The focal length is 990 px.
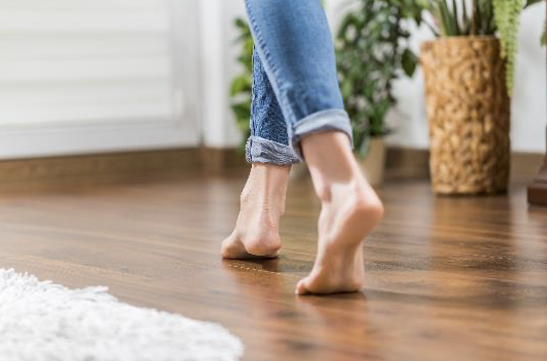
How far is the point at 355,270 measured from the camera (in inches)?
49.3

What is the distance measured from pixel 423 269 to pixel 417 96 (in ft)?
5.70

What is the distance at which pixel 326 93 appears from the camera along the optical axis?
115cm

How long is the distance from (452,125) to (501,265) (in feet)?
3.70

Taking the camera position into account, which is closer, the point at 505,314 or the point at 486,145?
the point at 505,314

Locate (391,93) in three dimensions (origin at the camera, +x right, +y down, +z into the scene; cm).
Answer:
(37, -28, 315)

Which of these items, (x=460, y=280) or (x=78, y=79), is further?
(x=78, y=79)

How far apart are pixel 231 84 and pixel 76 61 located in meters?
0.50

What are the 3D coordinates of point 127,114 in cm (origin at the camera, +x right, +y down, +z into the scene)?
(-48, -22, 325)

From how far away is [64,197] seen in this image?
269 centimetres

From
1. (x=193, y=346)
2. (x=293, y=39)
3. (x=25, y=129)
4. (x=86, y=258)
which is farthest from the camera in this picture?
(x=25, y=129)

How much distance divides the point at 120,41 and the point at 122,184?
49 centimetres

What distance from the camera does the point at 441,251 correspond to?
162cm

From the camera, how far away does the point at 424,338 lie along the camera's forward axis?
3.40 feet

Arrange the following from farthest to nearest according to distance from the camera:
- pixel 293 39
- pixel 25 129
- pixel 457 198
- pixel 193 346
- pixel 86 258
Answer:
pixel 25 129
pixel 457 198
pixel 86 258
pixel 293 39
pixel 193 346

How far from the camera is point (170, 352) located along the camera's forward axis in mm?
958

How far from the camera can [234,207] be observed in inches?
93.7

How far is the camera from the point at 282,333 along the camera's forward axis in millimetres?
1076

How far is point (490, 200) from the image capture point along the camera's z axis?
2.40m

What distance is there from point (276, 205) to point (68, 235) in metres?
0.59

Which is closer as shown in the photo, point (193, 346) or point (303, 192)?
point (193, 346)

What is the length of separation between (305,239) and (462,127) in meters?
0.91

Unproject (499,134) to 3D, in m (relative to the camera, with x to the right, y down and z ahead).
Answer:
(0.58, -0.12, 2.56)
